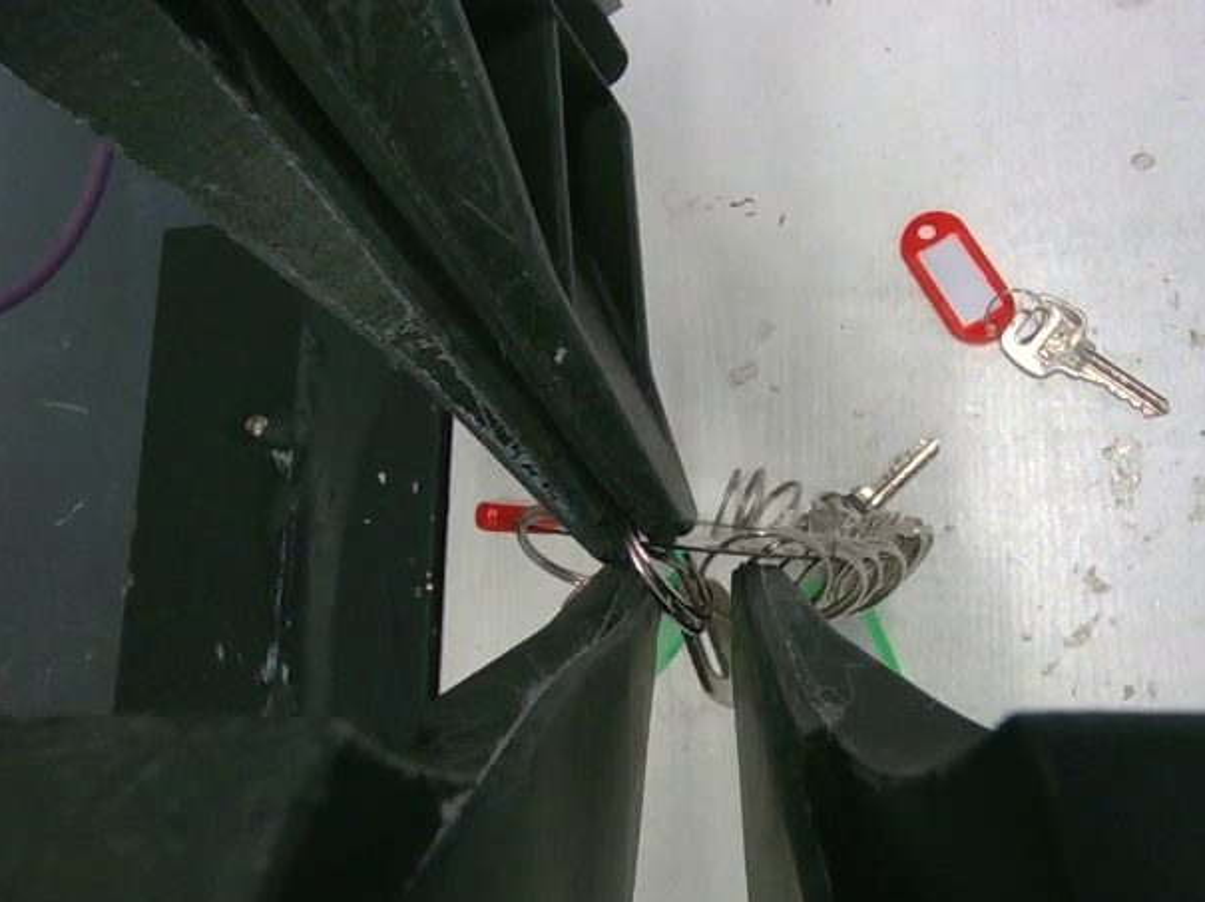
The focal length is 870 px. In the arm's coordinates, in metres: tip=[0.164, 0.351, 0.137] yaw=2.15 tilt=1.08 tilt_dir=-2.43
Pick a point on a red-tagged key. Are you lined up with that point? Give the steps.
Red-tagged key: pixel (951, 267)
Spot straight below the gripper: (796, 610)
Gap right in the image ≈ 0.053 m
Gap up in the image ≈ 0.110 m
Image right, in the arm's axes = (cos(yaw), sin(yaw)) = (cos(2.15), sin(2.15)) = (-0.547, 0.837)
Image up, in the arm's axes = (-sin(yaw), cos(yaw)) = (-0.837, -0.547)
Move = gap right × image right + gap up × image up = 0.053 × (-0.547, 0.837) + 0.110 × (-0.837, -0.547) = (-0.121, -0.016) m
New position = tip + move = (0.164, 0.351) + (-0.121, -0.016) = (0.043, 0.335) m
Length of the move = √((-0.121)² + (-0.016)²) = 0.122 m
Lined up (within 0.02 m)? 0.122 ≥ 0.02, so no
